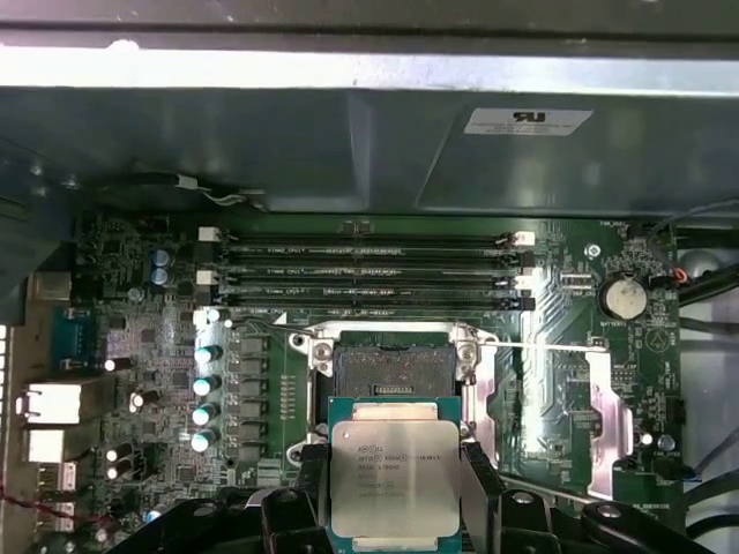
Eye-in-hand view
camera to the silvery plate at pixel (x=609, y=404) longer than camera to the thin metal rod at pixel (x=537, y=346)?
Nope
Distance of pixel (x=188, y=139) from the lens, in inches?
Roughly 5.6 inches.
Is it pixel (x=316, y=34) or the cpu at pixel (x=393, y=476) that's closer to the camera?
Pixel (x=316, y=34) is closest.
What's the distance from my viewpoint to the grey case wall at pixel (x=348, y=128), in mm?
129 millimetres or so.
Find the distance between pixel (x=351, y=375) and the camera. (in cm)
It's about 22.1 centimetres away.
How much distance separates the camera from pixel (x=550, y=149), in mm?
The depth is 140 millimetres.
